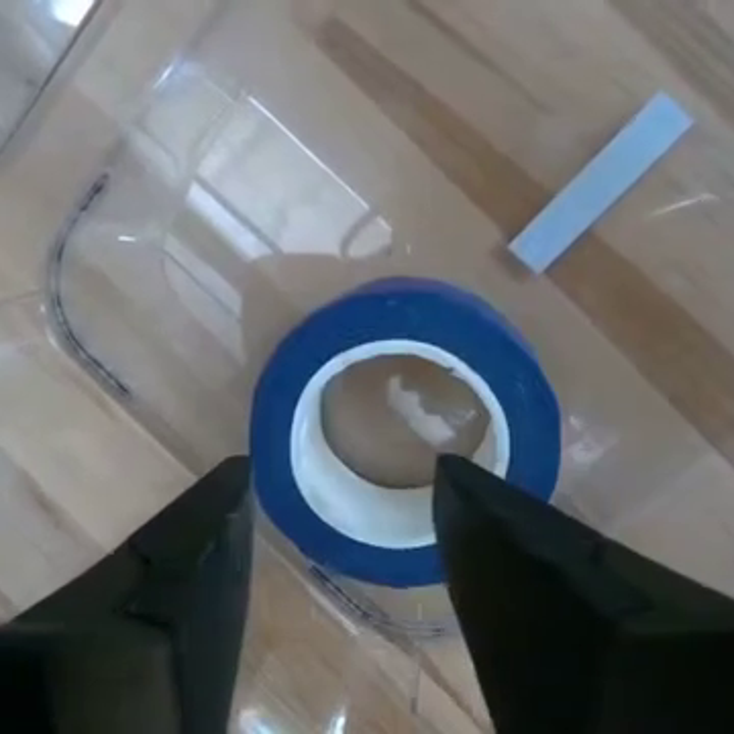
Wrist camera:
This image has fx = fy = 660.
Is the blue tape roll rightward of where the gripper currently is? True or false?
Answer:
True.
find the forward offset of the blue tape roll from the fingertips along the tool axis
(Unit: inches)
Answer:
0.9
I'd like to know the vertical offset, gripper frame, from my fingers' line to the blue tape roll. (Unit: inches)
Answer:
0.9 up
